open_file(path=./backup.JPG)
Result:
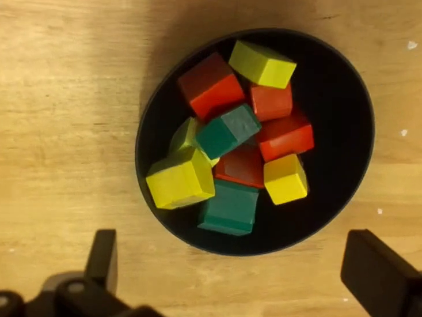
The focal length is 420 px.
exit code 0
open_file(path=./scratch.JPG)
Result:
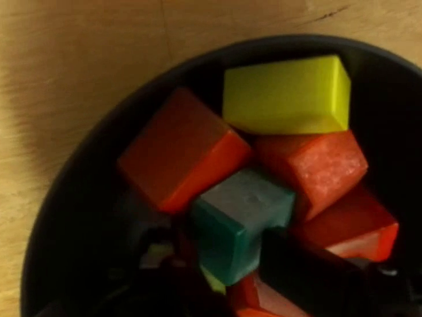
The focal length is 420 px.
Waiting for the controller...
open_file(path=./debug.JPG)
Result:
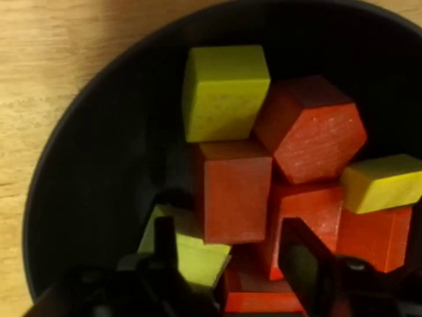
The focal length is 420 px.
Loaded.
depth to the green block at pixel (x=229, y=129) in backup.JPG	30.4 centimeters.
